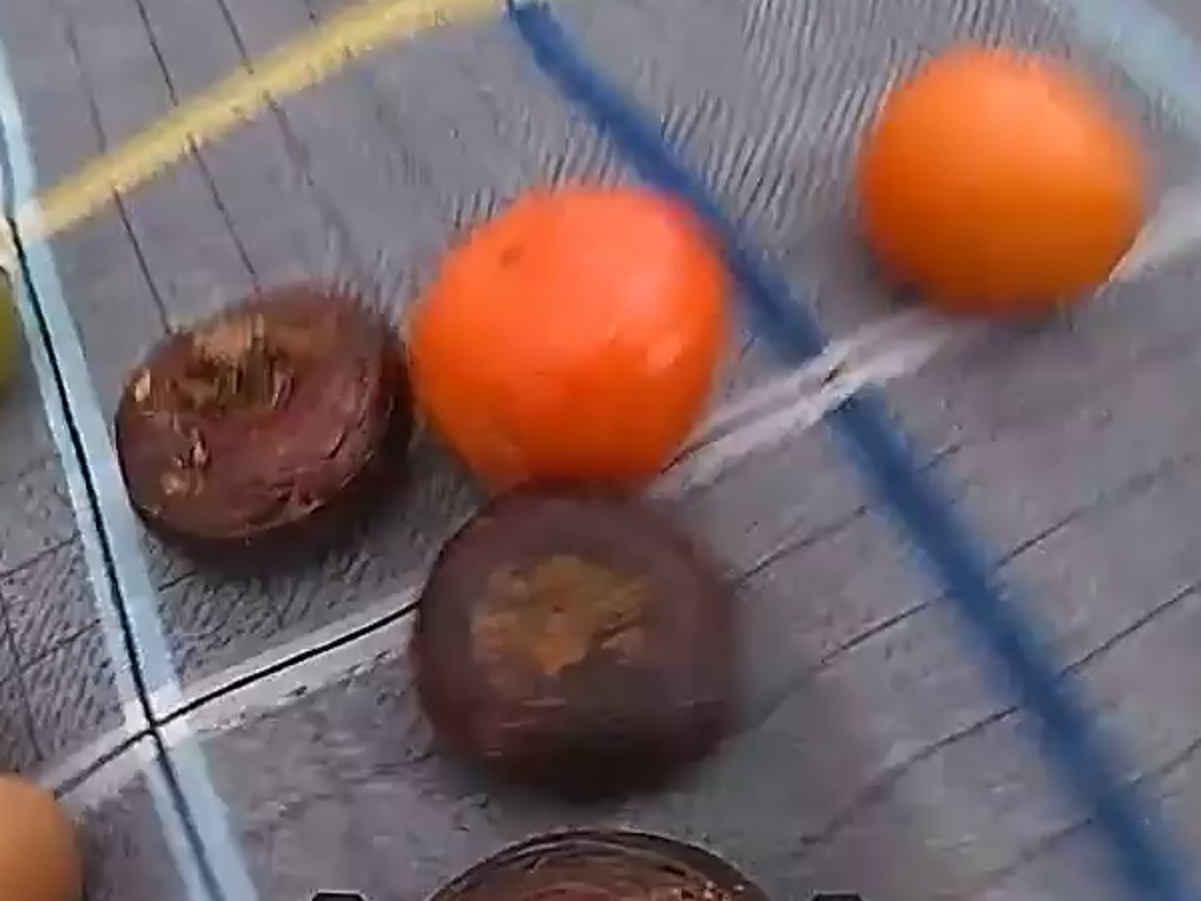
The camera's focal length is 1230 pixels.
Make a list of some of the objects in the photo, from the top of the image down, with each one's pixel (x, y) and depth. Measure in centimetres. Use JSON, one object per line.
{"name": "orange fruit", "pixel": [992, 180], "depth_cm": 15.3}
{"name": "orange fruit", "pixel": [570, 336], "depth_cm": 13.8}

